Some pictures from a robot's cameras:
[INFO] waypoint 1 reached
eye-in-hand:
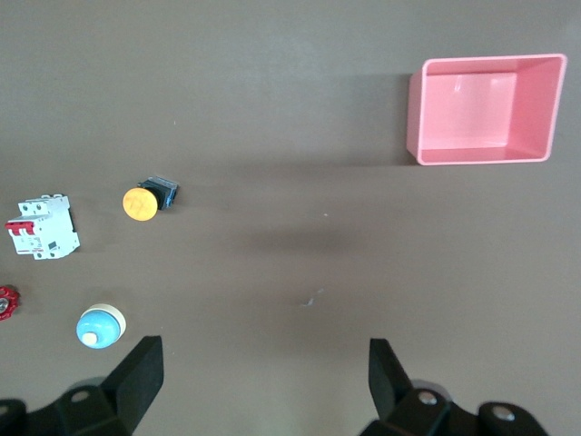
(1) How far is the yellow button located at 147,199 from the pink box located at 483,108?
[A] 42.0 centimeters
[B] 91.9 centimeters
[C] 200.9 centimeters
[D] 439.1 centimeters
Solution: [A]
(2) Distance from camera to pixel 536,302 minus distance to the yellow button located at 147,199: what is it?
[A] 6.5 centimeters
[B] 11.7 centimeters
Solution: [B]
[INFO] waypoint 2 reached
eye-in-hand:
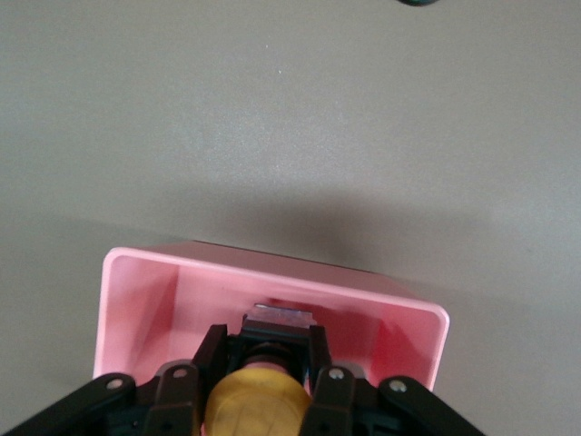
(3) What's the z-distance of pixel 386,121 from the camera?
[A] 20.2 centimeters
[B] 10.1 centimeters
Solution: [A]
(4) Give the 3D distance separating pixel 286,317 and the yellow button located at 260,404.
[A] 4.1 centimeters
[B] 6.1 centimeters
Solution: [B]
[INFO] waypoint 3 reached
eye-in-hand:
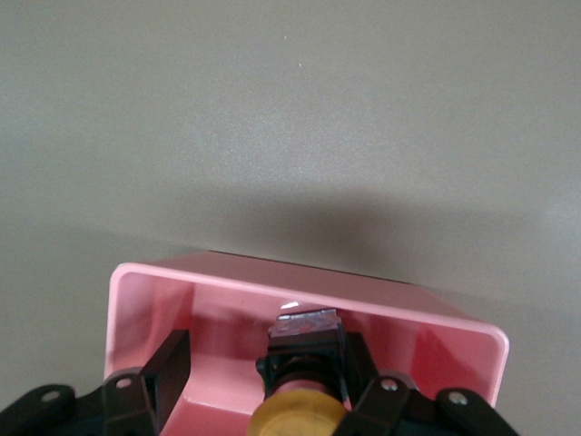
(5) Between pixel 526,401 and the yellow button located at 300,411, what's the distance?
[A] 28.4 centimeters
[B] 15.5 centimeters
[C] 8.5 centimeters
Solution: [B]
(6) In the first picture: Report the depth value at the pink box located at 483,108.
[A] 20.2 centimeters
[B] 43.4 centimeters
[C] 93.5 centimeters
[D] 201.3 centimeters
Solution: [B]
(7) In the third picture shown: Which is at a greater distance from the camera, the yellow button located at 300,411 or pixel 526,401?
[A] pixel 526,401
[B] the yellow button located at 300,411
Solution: [A]
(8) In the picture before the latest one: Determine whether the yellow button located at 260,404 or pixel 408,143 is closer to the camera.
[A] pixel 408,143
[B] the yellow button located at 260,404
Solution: [B]
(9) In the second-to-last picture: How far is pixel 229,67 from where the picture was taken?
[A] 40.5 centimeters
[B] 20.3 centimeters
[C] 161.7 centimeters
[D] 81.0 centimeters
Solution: [B]
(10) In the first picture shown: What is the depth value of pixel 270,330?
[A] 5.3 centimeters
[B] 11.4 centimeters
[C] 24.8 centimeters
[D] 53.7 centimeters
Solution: [D]
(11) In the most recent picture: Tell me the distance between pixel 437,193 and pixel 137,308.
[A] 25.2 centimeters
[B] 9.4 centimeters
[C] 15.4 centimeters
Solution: [C]
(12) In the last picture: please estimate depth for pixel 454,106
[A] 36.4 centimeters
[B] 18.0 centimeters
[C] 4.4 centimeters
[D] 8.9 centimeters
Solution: [B]
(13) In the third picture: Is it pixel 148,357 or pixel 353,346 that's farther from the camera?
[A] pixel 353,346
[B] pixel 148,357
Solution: [B]
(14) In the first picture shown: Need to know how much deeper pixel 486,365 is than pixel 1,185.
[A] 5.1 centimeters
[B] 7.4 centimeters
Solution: [B]
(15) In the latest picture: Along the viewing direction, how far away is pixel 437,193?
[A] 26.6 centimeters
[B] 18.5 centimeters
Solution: [B]
